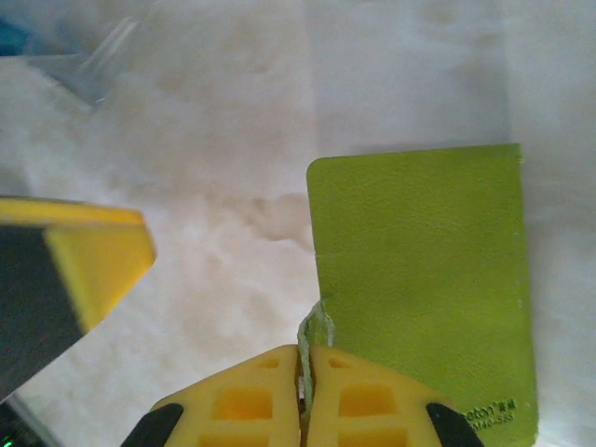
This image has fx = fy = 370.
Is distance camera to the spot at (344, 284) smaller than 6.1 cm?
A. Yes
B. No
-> B
